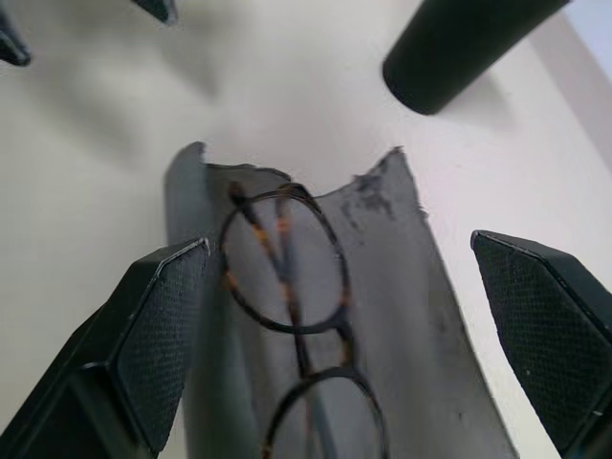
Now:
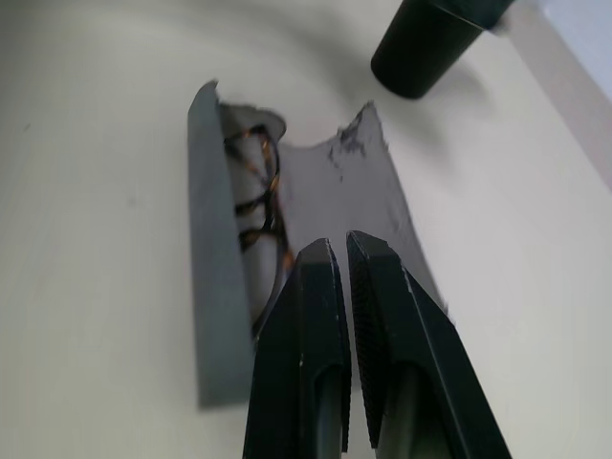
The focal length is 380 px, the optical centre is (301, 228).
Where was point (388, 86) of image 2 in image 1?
[402, 99]
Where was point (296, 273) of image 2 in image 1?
on the gripper
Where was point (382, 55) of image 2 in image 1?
[398, 65]
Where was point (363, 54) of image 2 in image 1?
[372, 58]
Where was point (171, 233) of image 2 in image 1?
hidden
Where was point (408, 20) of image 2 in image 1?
[433, 26]
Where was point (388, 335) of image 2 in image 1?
on the gripper
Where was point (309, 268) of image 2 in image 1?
on the gripper
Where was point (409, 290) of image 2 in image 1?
on the gripper
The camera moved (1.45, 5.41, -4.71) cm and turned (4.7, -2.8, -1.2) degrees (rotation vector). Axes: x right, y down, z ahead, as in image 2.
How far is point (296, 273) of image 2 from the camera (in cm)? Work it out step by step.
Same point in image 1: it moves with the camera, so can't triangulate
Estimated depth ≈ 7.6 cm
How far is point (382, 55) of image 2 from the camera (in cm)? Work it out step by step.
Same point in image 1: (398, 65)
Lens distortion: small
With the camera's turn undone = (398, 65) rotated by (-4.7, 2.8, 1.2) degrees = (418, 101)
Shift in y = 101 - 55 = 46 px
Pixels from centre = 101 - 228 = -127 px
Depth = (focal length · move down - pixels from centre · move ahead) / shift = (380 · 5.41 - (-127) · (-4.71)) / 46 = (2055.8 - 598.17) / 46 = 1457.63 / 46 = 31.7 cm
